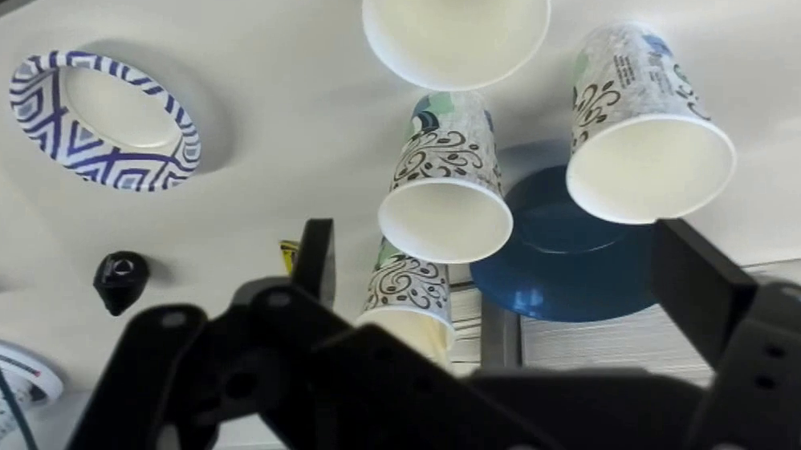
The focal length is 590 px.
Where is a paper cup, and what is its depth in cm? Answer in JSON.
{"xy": [650, 168], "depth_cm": 35.9}
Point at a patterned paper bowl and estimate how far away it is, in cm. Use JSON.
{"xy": [101, 115], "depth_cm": 53.5}
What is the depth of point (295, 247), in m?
0.643
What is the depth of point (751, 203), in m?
0.518
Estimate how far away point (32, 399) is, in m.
1.040
